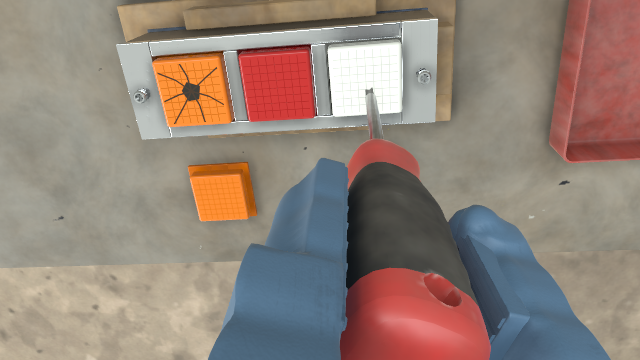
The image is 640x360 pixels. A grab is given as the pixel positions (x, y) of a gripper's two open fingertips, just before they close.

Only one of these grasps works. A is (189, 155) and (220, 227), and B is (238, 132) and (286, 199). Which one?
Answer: A

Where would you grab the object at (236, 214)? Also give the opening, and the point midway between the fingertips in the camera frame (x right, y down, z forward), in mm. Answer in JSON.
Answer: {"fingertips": [[187, 193], [261, 189]], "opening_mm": 71, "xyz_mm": [-90, 11, 438]}

